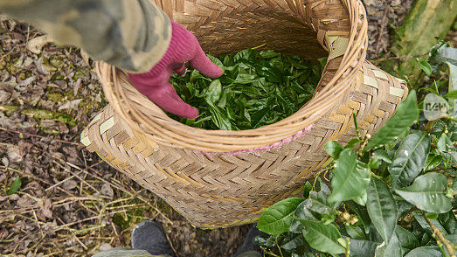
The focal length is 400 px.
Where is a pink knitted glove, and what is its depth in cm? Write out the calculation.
Position in the image: (174, 64)
Edges: (156, 105), (194, 35)
Size in pixels = √((194 - 156)² + (105 - 35)²) = 80 px
Real size ≈ 9.1 cm
Depth = focal length · real size / size in pixels = 400 · 9.1 / 80 = 45.5 cm
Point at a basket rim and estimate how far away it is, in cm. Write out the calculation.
Position in the image: (266, 133)
Edges: (125, 122), (361, 4)
Size in pixels = √((361 - 125)² + (122 - 4)²) = 264 px
Real size ≈ 27.6 cm
Depth = focal length · real size / size in pixels = 400 · 27.6 / 264 = 41.8 cm
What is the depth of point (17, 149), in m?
0.674
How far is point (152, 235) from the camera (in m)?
0.691
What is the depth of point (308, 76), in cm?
67.6
